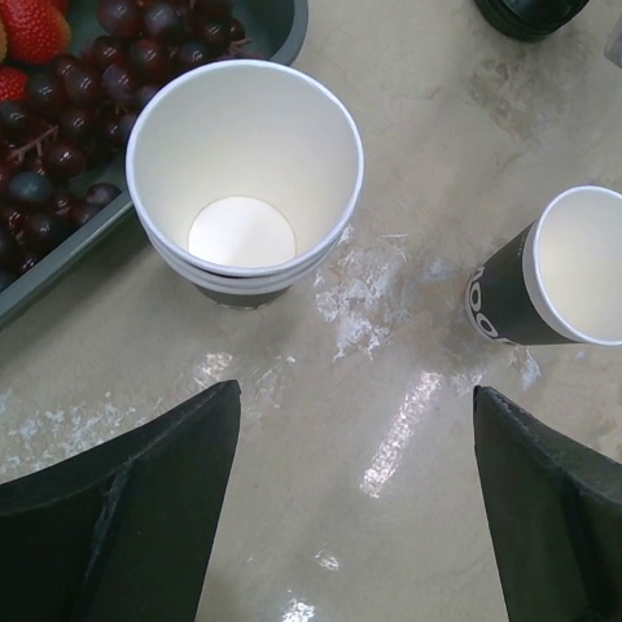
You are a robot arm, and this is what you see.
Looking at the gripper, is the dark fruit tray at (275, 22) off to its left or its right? left
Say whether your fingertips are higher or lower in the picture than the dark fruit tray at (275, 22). lower
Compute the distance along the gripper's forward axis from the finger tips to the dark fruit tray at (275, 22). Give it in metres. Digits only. 0.287
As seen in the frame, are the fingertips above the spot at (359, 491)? yes
